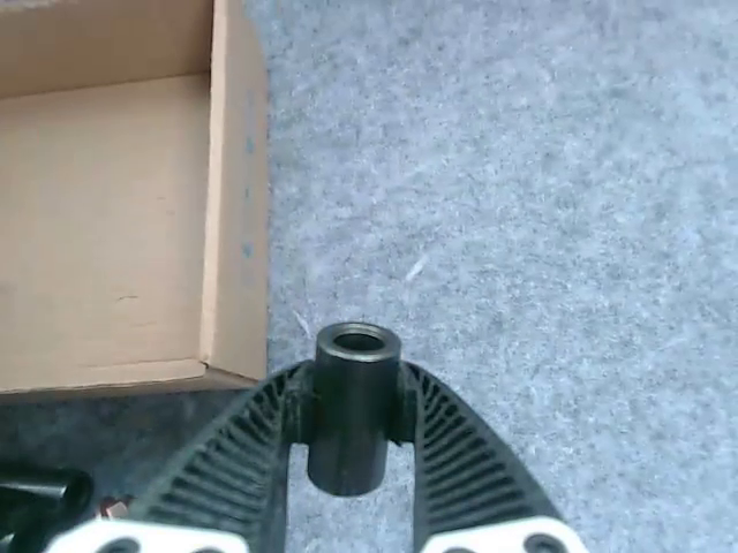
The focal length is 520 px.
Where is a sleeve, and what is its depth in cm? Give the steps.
Pixel: (352, 421)
Endpoints: (316, 403), (403, 418)
Size in the image = √((403 − 316)² + (418 − 403)²) = 88 px
True size ≈ 2.0 cm
Depth = focal length × true size ÷ size in the image = 520 × 2.0 ÷ 88 = 11.8 cm
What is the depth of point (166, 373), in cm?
16.2
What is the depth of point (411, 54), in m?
0.245
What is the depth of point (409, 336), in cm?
20.8
